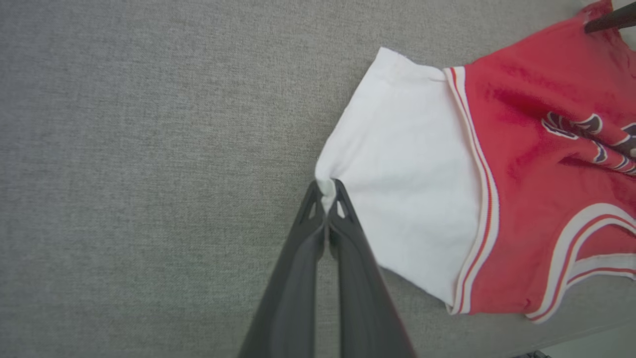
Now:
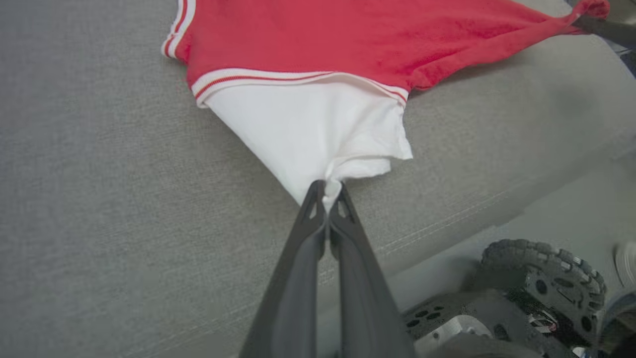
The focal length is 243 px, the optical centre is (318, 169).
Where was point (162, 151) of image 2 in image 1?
[167, 191]
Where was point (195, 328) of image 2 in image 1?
out of view
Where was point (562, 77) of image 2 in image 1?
out of view
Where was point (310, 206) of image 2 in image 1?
on the gripper
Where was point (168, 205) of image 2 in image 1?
[153, 268]
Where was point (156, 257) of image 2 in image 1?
[122, 329]
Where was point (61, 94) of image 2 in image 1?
[65, 67]
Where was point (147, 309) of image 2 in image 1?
out of view
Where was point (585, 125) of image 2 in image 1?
out of view
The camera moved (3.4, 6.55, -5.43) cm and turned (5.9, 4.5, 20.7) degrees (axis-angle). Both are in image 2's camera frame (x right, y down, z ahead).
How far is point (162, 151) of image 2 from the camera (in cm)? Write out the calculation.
In image 1: (167, 191)
Lens distortion: small
Without the rotation = (167, 191) rotated by (-5.9, -4.5, -20.7) degrees = (159, 278)
Disparity in y = 278 − 151 = 127 px
Pixels from centre = 278 − 169 = 109 px
Depth = (focal length × move down − pixels from centre × move ahead) / disparity = (243 × 6.55 − 109 × (-5.43)) / 127 = (1591.65 − (-591.87)) / 127 = 2183.52 / 127 = 17.2 cm
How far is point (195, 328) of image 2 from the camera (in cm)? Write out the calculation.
In image 1: out of view, so can't triangulate
Depth by eye ≈ 14.9 cm
